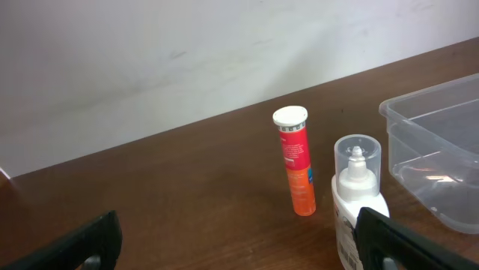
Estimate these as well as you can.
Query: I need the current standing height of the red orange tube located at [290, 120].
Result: I'd say 5.5 inches.
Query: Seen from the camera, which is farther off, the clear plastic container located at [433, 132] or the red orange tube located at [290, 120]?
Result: That would be the clear plastic container.
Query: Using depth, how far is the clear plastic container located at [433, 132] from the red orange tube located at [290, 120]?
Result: I get 7.6 inches.
